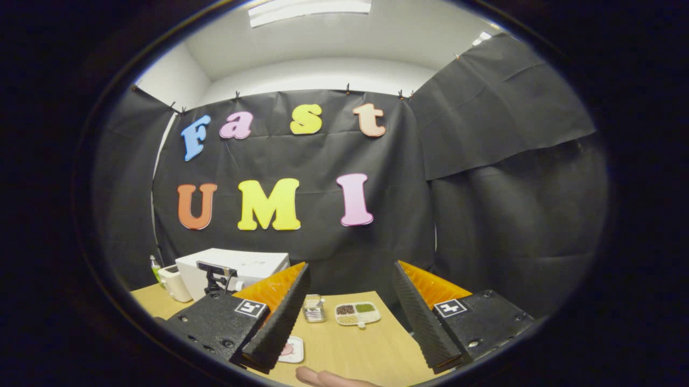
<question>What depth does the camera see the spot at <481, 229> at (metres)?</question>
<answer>0.566</answer>
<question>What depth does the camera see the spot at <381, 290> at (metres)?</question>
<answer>0.786</answer>
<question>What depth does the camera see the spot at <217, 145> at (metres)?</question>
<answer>0.798</answer>
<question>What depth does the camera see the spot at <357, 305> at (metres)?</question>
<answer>0.560</answer>
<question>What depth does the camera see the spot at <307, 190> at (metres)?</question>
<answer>0.858</answer>
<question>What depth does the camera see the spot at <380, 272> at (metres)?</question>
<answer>0.806</answer>
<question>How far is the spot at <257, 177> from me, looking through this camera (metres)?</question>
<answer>0.841</answer>
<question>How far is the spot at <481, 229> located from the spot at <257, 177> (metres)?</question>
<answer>1.137</answer>
